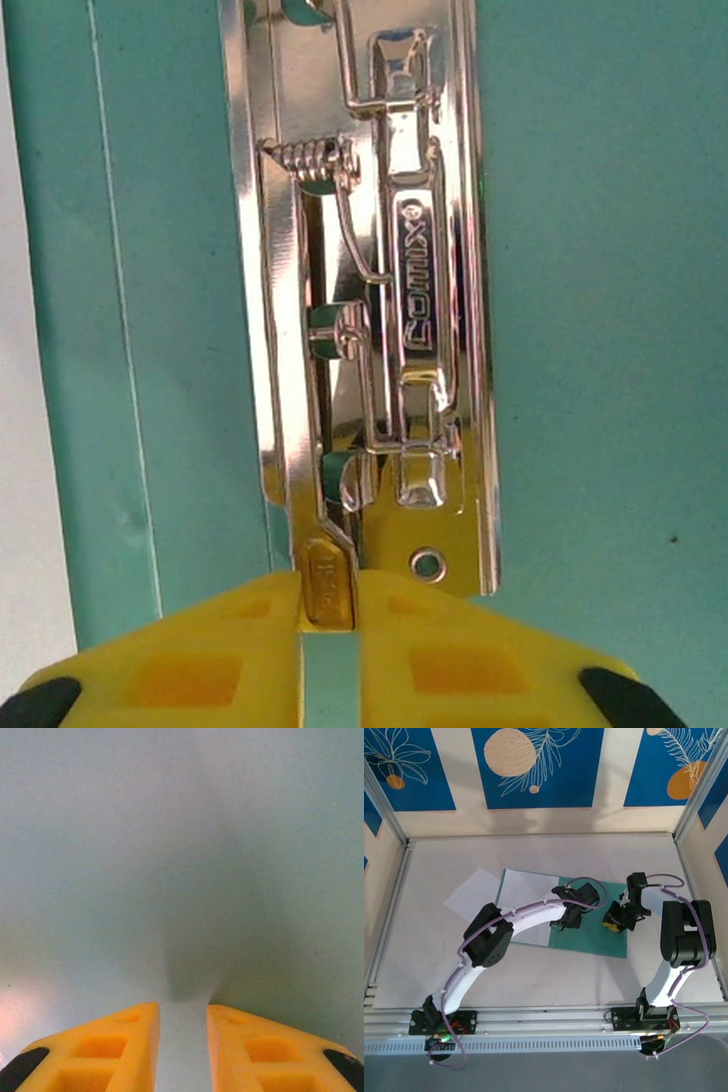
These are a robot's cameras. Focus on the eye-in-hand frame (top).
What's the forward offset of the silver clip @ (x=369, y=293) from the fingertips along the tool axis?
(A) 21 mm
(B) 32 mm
A
